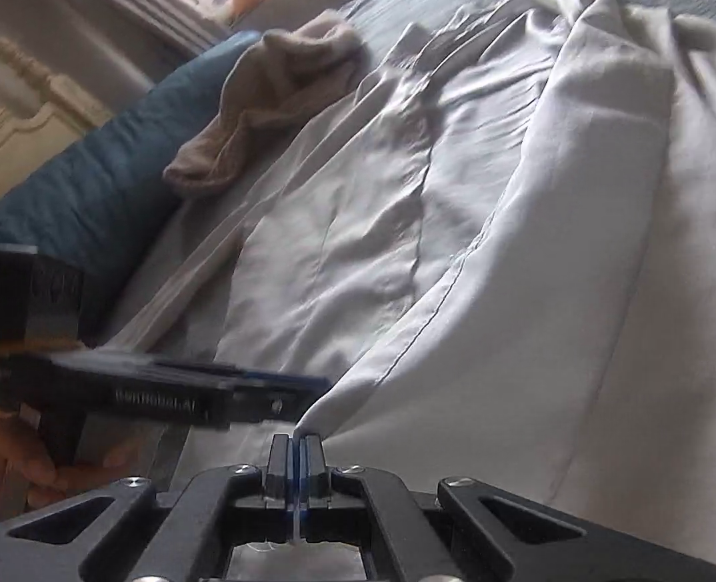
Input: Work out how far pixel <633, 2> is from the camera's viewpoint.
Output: About 34.5 cm from the camera.
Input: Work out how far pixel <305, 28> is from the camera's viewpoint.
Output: About 91.8 cm from the camera.
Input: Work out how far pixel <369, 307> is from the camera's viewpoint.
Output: About 34.2 cm from the camera.
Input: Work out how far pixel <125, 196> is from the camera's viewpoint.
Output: About 82.1 cm from the camera.
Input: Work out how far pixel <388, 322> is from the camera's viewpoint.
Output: About 32.1 cm from the camera.
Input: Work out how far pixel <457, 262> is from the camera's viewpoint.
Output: About 30.5 cm from the camera.
